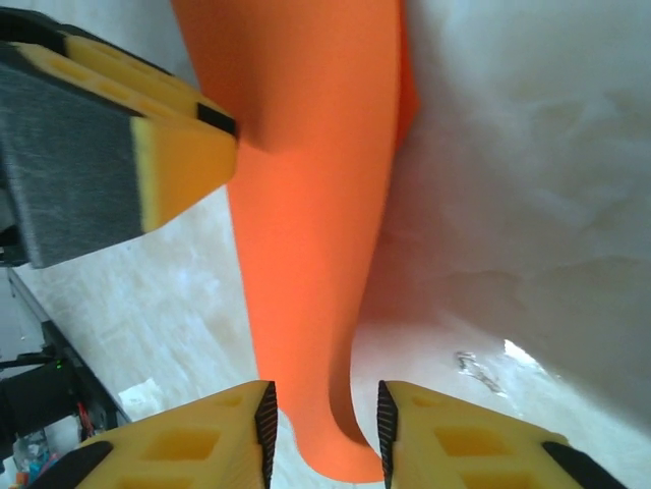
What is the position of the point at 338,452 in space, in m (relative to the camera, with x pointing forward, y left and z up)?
(0.153, -0.005, -0.078)

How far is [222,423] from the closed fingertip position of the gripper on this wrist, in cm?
3.0

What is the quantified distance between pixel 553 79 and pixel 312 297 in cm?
9.9

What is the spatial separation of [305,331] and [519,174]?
0.313 feet

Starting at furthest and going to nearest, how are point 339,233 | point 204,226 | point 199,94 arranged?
1. point 204,226
2. point 199,94
3. point 339,233

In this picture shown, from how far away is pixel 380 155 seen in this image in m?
0.115

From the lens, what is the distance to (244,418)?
0.235ft

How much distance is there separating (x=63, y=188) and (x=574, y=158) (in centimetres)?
12.7

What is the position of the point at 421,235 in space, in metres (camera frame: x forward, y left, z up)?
(0.115, -0.027, 0.004)

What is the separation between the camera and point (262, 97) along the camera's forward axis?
0.471 ft

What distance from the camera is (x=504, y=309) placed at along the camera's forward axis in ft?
0.338

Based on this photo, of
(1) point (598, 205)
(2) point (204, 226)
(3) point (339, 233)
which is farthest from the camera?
(2) point (204, 226)

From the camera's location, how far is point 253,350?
189 millimetres

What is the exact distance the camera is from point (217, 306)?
0.666 ft

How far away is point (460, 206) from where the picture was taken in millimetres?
105

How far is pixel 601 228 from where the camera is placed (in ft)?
0.278

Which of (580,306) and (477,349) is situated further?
(477,349)

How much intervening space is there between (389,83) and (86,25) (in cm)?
21.9

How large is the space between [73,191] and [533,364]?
13.0 cm

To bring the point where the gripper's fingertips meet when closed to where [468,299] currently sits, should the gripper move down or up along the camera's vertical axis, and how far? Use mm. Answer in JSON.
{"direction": "up", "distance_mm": 22}

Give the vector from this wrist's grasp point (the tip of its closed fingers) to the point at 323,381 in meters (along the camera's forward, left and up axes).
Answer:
(0.061, 0.001, -0.016)

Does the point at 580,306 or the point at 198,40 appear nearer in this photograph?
the point at 580,306

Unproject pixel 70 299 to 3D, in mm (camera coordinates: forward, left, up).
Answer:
(403, 259, -51)

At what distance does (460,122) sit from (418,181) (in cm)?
1.9

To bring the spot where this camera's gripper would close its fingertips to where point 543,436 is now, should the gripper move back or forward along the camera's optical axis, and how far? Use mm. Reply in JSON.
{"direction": "back", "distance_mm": 29}

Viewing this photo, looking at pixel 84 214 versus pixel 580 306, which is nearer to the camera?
pixel 580 306

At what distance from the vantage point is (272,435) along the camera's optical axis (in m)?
0.090
